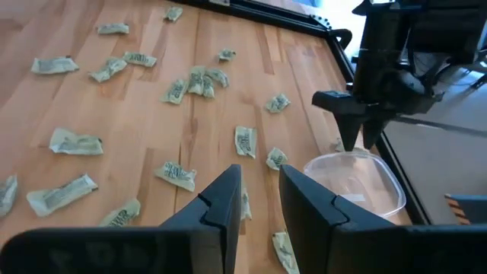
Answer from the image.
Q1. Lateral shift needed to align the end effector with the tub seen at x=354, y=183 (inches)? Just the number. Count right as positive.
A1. +6.7

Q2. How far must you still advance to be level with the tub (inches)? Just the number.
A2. 9.8

